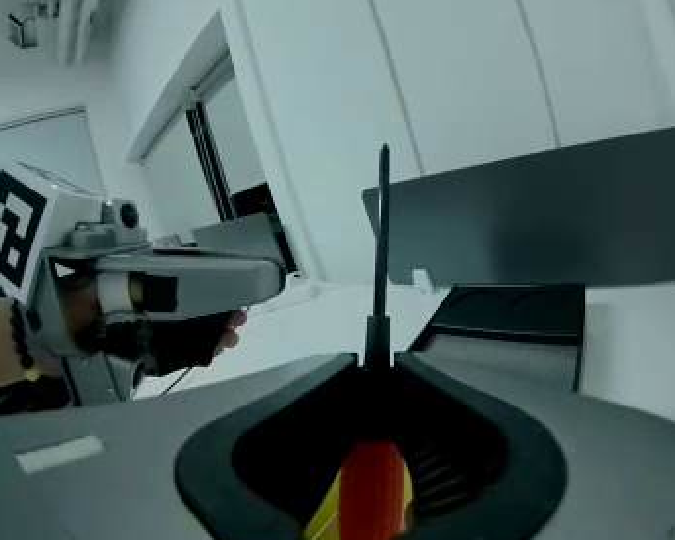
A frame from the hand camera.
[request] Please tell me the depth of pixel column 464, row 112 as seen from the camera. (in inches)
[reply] 20.1 inches
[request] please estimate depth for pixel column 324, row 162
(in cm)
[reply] 81.6 centimetres
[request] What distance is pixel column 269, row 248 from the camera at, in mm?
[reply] 1013 millimetres
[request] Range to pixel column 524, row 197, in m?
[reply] 0.407 metres
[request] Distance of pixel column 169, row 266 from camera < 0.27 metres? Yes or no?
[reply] Yes
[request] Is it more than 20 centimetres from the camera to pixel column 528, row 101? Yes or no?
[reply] Yes
